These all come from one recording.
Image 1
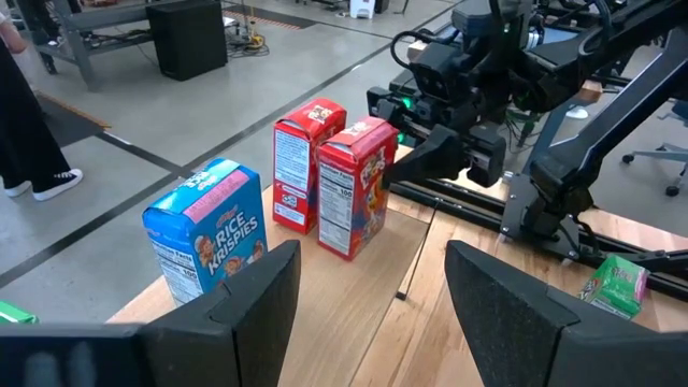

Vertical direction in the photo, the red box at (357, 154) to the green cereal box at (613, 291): down.
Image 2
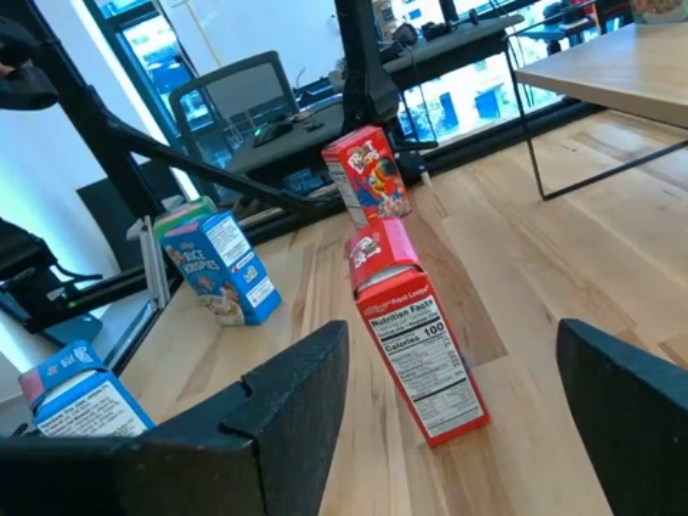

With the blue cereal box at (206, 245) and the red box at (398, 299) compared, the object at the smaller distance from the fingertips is the red box.
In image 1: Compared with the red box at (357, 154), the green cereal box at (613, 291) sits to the right in the photo.
